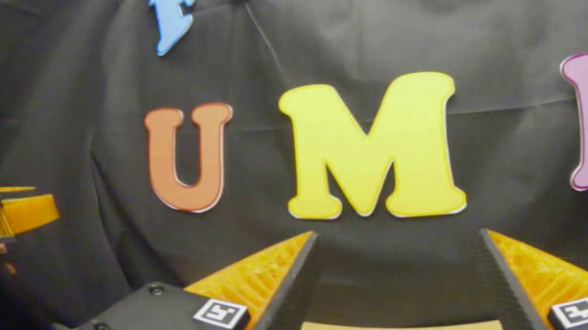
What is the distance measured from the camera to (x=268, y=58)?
0.645 m

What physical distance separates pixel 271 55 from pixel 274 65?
30 mm

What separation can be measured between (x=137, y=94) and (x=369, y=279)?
2.541 ft

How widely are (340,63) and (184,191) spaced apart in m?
0.497

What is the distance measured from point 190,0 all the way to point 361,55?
1.828ft

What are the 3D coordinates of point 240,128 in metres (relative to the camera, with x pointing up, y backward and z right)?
(0.087, -0.679, -0.121)

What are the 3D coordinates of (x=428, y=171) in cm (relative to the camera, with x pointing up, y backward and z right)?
(-1.8, -52.0, 24.1)

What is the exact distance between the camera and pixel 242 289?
111 millimetres

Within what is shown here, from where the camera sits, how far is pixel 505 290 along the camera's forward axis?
90 mm

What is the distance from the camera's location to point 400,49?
534mm

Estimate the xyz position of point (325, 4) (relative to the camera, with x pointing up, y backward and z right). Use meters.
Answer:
(0.399, -0.598, 0.048)

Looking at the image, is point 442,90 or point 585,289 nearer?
point 585,289

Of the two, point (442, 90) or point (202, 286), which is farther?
point (442, 90)

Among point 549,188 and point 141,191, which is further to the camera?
point 141,191

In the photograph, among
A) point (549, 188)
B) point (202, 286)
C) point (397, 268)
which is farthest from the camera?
point (397, 268)

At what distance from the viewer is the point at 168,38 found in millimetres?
760

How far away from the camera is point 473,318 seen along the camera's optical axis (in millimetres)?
520

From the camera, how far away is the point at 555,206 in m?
0.424

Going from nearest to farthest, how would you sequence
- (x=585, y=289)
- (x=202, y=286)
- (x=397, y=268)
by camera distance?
(x=585, y=289) → (x=202, y=286) → (x=397, y=268)

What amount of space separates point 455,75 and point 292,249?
0.513 m

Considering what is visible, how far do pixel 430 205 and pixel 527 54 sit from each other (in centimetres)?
39.3

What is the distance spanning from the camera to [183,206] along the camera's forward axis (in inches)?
28.83

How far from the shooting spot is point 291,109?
0.625m
